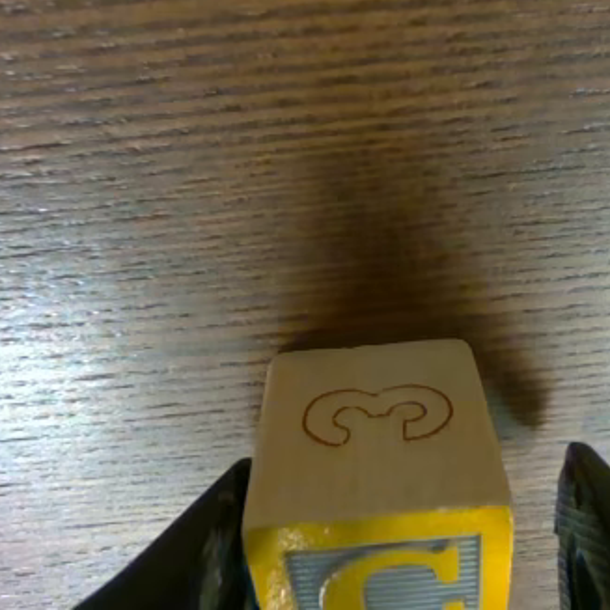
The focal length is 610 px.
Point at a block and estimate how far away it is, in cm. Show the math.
Location: (379, 517)
Edge pixels: (252, 474), (504, 474)
Apparent size = 504 - 252 = 252 px
True size: about 3.0 cm
Depth = focal length * true size / apparent size = 610 * 3.0 / 252 = 7.3 cm
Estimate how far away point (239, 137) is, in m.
0.073
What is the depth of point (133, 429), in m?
0.096
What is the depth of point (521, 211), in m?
0.081
